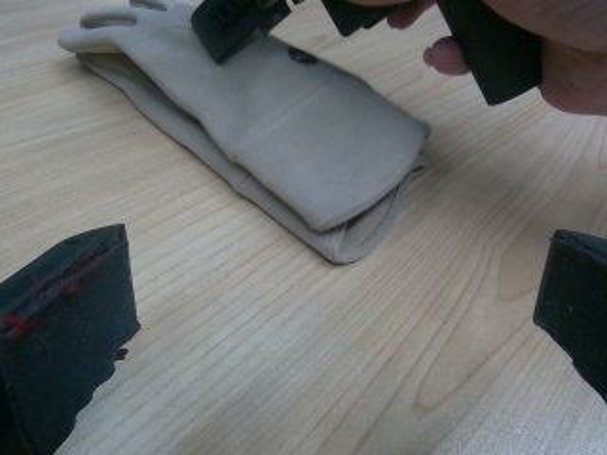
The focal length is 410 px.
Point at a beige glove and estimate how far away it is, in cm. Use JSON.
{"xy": [274, 118], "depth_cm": 18.5}
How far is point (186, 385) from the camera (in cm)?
12.2
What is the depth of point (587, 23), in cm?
12.4
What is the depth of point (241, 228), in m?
0.172
